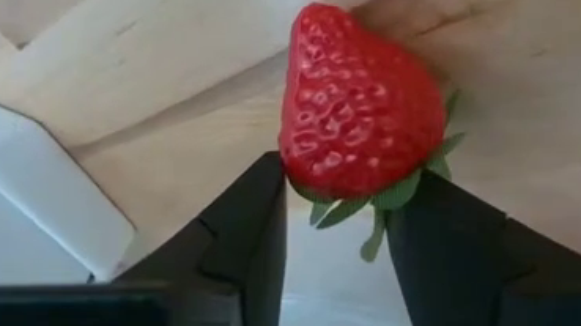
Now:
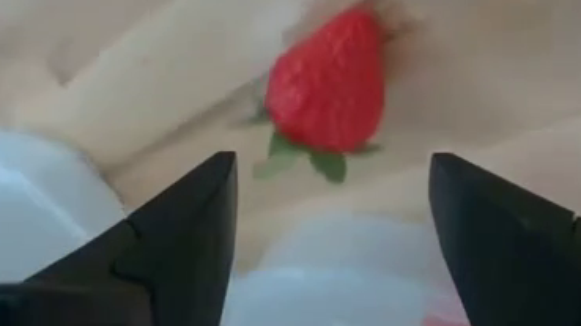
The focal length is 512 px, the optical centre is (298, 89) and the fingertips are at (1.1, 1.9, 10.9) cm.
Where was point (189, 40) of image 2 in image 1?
[177, 5]
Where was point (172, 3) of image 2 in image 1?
out of view
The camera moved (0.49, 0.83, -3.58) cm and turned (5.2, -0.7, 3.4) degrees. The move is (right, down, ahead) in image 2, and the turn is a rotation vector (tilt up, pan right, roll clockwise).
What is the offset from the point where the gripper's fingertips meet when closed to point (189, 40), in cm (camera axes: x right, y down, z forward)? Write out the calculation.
Match in image 1: (177, 5)
Lens distortion: small
Corrected for the turn = (177, 5) rotated by (-5.2, 0.7, -3.4) degrees = (181, 59)
Parallax in y = 59 - 40 = 19 px
Pixels from centre = 59 - 89 = -30 px
Depth = (focal length · move down - pixels from centre · move ahead) / parallax = (512 · 0.83 - (-30) · (-3.58)) / 19 = (424.96 - 107.4) / 19 = 317.56 / 19 = 16.7 cm
Right of the camera = (x - centre x) · depth / focal length = (189 - 298) · 16.7 / 512 = -3.6 cm
Down from the camera = (y - centre y) · depth / focal length = (40 - 89) · 16.7 / 512 = -1.6 cm
Offset = (right, down, depth) - fingertips = (-3.6, -1.6, 16.7) - (1.1, 1.9, 10.9) = (-4.7, -3.5, 5.8) cm
Between the fingers? no
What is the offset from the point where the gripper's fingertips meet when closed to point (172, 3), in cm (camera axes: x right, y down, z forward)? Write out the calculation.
Match in image 1: out of view, so can't triangulate
Estimated depth ≈ 15.4 cm
Right of the camera = (x - centre x) · depth / focal length = (172 - 298) · 15.4 / 512 = -3.8 cm
Down from the camera = (y - centre y) · depth / focal length = (3 - 89) · 15.4 / 512 = -2.6 cm
Offset = (right, down, depth) - fingertips = (-3.8, -2.6, 15.4) - (1.1, 1.9, 10.9) = (-4.9, -4.5, 4.5) cm
Between the fingers? no
